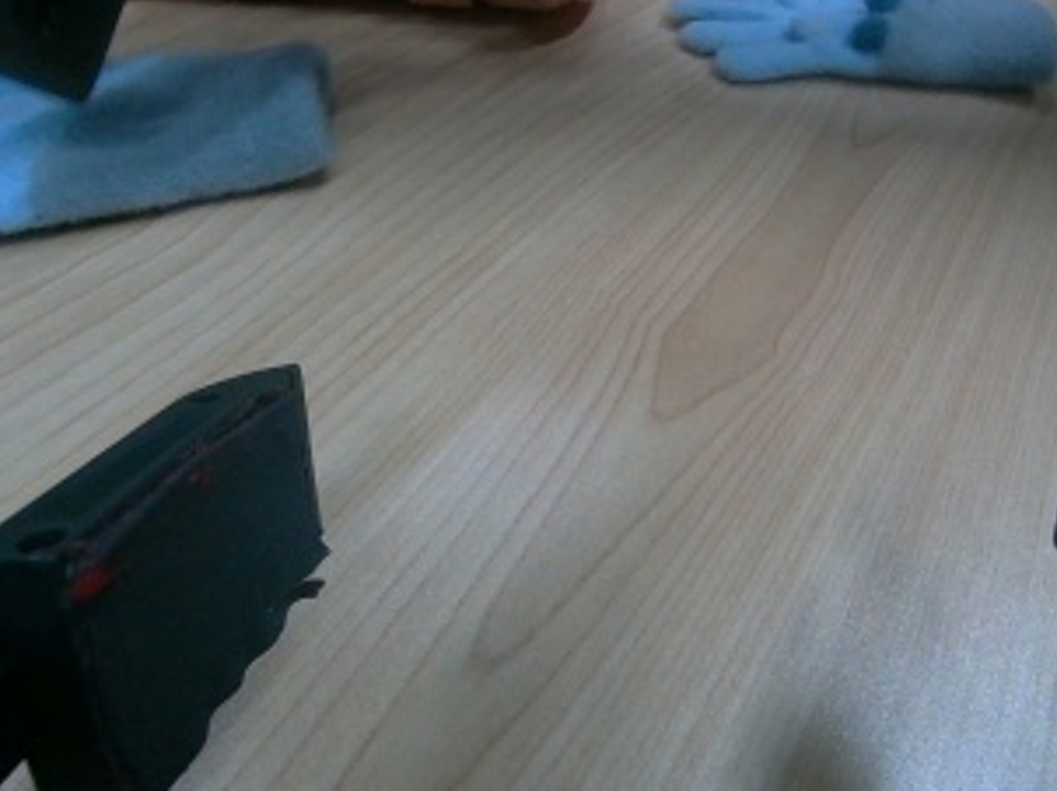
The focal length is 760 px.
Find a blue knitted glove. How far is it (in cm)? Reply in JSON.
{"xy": [792, 26], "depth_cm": 26.7}
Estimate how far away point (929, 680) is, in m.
0.119
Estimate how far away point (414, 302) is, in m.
0.168
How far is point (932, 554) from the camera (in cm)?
13.5
